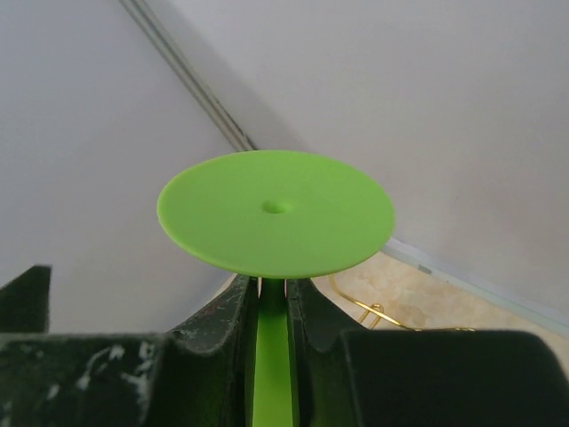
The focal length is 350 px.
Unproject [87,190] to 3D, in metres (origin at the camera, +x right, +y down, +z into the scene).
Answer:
(-0.414, -0.054, 0.728)

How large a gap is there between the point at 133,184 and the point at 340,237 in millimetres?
770

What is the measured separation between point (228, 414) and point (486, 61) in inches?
13.04

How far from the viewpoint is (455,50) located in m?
0.301

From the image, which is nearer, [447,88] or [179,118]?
[447,88]

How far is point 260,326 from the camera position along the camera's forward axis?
0.118m

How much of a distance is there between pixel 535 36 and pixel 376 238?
0.846 ft

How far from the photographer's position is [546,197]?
0.353 metres

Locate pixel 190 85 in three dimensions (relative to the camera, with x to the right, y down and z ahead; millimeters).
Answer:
(-206, -287, 763)

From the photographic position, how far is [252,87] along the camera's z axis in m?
0.641

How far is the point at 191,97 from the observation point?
2.575 ft

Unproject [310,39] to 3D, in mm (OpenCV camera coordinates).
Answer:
(33, -218, 427)

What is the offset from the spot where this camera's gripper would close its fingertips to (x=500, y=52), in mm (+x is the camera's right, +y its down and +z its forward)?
(176, -151, 126)

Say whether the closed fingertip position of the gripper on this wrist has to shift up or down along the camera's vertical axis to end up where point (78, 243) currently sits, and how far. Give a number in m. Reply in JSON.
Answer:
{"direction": "down", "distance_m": 0.038}

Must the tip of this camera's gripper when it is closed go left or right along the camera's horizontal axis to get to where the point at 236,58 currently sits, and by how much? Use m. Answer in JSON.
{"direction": "left", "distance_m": 0.078}

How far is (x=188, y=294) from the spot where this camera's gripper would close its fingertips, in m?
0.851

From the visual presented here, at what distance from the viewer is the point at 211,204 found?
10.4 centimetres

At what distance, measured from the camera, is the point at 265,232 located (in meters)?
0.097

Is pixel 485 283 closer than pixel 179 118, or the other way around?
pixel 485 283

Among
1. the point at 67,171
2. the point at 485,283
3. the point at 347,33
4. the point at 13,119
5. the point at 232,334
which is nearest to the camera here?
the point at 232,334

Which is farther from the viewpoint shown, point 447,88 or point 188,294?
point 188,294

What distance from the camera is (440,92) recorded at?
34.8 cm

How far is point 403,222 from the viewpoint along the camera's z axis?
63.3 cm

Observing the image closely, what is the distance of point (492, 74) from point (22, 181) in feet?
2.538

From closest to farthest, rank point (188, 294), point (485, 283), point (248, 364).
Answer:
point (248, 364)
point (485, 283)
point (188, 294)

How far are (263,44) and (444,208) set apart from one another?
356mm

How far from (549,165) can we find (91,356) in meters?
0.398
